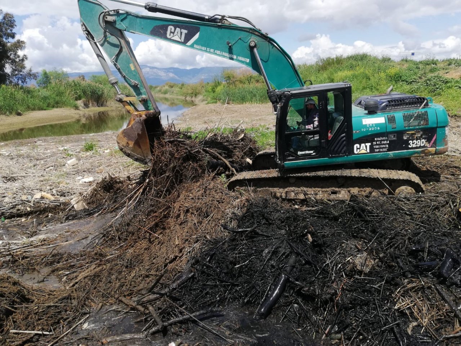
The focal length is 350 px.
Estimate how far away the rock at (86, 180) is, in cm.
808.6
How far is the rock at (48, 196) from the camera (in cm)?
732.8
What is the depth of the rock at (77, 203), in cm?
695.7
